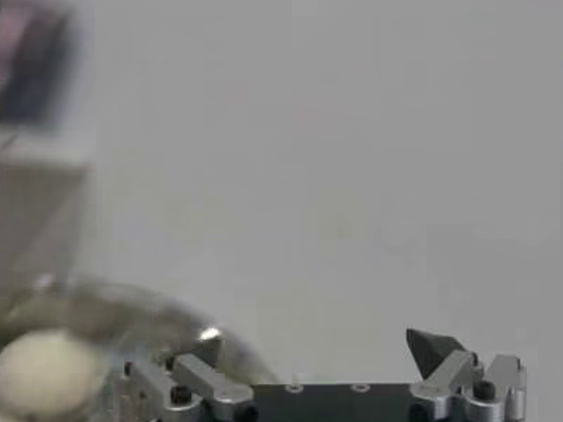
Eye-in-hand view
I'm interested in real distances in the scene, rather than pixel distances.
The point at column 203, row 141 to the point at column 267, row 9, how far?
around 0.225 metres
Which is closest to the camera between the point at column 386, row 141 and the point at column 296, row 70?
the point at column 386, row 141
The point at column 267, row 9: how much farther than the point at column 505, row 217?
around 0.230 metres
